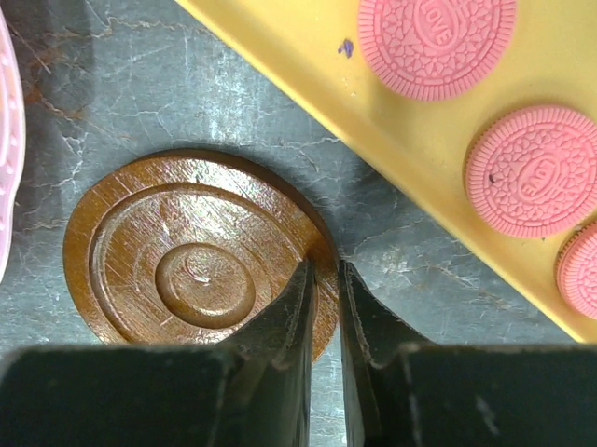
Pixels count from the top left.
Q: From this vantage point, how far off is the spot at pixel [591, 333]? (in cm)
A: Close to 14.5 centimetres.
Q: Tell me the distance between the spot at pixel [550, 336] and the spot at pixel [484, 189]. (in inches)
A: They're about 3.2 inches apart.
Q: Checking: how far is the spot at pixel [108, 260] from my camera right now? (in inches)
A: Its depth is about 6.5 inches.
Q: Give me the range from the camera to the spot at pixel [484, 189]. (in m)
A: Its depth is about 0.128 metres.
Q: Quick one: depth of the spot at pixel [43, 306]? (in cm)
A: Looks like 19.0 centimetres.
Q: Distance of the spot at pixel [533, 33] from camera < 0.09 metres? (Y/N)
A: N.
